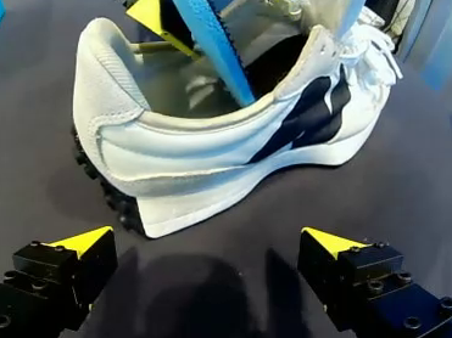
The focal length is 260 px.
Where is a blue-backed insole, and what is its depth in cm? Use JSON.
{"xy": [199, 13], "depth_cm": 9.7}
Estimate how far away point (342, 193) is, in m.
0.180
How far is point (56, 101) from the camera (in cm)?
23.5
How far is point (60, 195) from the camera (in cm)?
17.1
